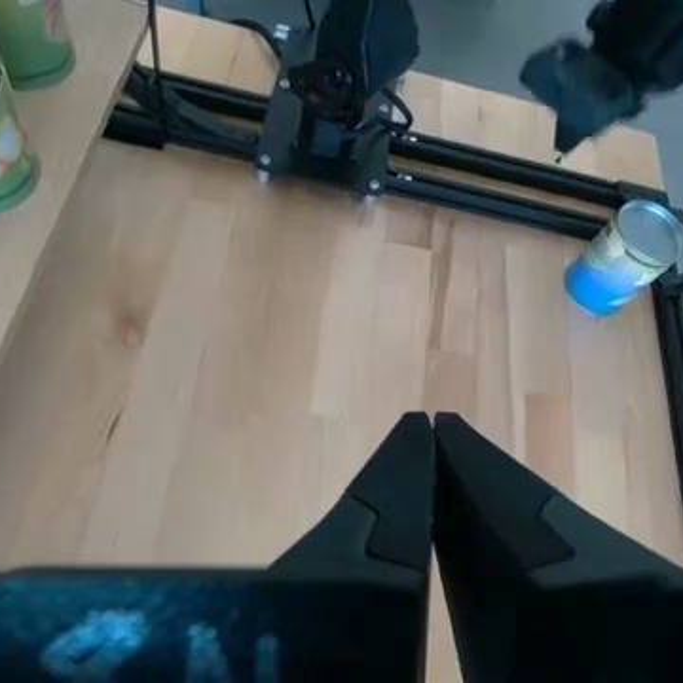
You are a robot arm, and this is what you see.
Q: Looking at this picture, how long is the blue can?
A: 117 millimetres
